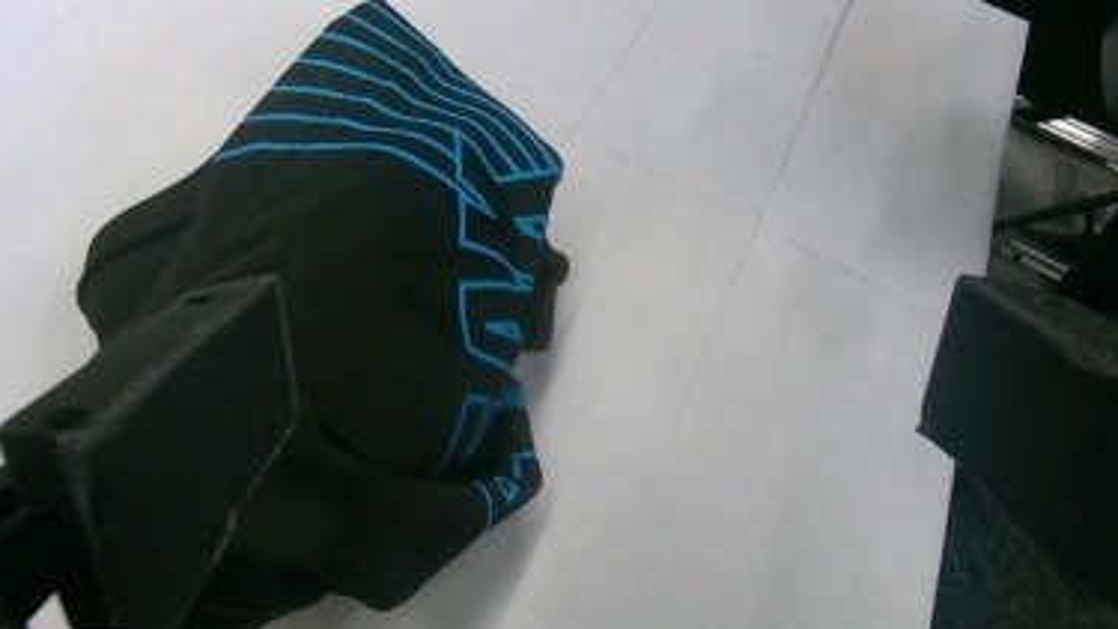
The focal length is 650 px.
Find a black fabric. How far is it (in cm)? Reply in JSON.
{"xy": [371, 192], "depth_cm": 16.0}
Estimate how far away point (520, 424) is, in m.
0.20
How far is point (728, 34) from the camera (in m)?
0.34
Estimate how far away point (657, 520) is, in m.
0.22
